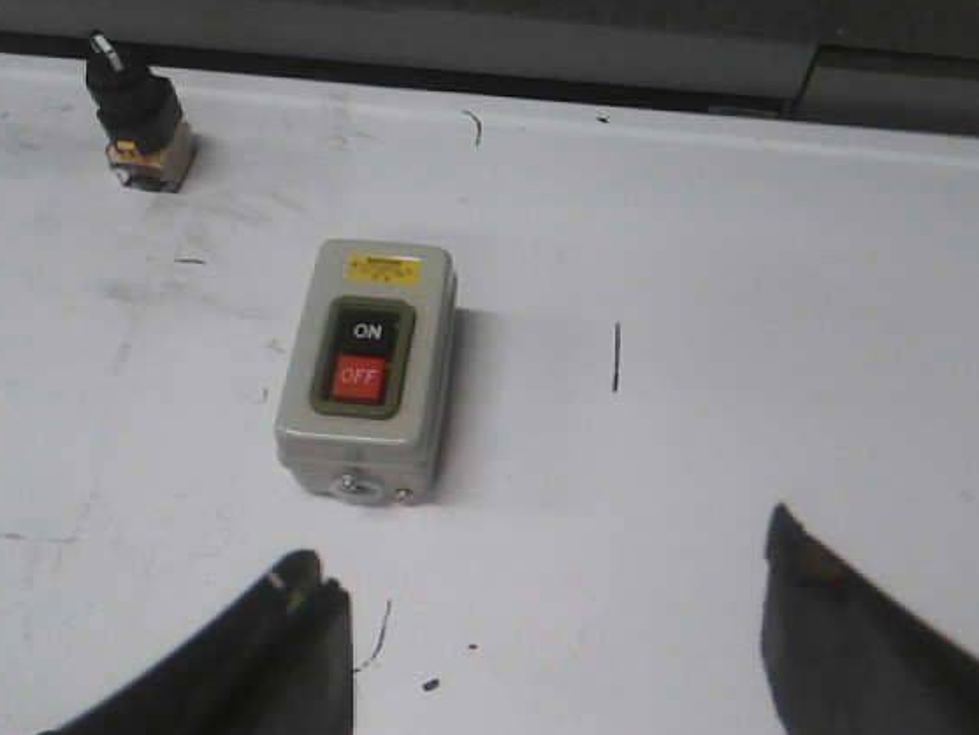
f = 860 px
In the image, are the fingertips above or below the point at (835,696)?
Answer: In the image, the fingertips are above the point at (835,696).
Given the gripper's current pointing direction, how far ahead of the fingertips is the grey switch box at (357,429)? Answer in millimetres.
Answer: 187 millimetres along the approach axis.
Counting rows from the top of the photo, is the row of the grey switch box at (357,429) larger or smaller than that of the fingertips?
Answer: The row number is smaller for the grey switch box at (357,429).
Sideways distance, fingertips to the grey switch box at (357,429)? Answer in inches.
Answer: Just about 3 inches left.
